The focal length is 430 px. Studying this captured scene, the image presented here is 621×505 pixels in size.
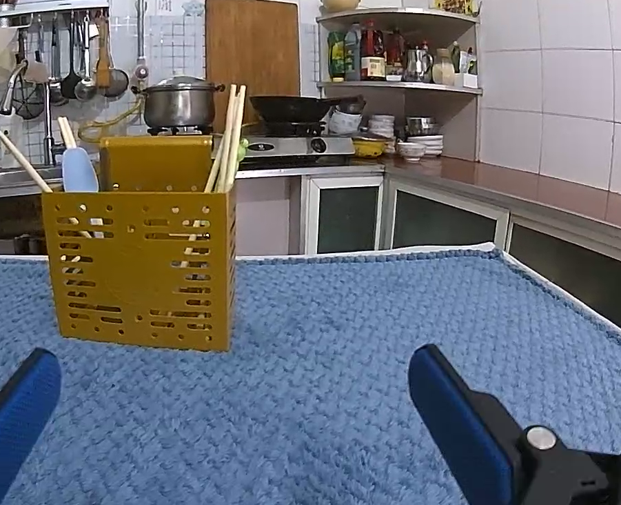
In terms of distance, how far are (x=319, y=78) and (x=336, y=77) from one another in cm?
7.8

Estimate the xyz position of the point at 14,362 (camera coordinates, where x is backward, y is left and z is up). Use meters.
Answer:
(-0.267, 0.227, -0.093)

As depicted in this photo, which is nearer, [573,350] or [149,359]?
[149,359]

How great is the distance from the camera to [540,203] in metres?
0.93

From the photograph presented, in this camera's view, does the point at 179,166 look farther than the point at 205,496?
Yes

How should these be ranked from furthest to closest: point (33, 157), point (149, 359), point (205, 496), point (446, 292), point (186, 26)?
point (186, 26), point (33, 157), point (446, 292), point (149, 359), point (205, 496)

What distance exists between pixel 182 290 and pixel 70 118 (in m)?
1.45

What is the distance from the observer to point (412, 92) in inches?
79.48

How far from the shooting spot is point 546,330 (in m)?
0.38

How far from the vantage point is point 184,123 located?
1.28 m

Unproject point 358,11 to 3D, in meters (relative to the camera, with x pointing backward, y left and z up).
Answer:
(-1.607, -0.243, 1.016)

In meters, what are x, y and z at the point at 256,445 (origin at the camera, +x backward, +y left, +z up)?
(-0.234, 0.028, -0.115)

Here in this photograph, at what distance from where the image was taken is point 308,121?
58.00 inches

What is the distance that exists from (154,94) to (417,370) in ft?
4.46

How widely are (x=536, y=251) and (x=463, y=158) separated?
0.95m

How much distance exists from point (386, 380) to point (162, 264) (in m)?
0.19

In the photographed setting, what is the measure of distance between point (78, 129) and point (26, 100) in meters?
0.25

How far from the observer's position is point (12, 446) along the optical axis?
6.7 centimetres

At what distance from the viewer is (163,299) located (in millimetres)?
313

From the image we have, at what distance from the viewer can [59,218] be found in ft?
0.94

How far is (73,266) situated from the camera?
0.30 metres

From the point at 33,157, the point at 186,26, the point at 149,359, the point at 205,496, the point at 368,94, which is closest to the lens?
the point at 205,496

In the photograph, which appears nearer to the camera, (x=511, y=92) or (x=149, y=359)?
(x=149, y=359)
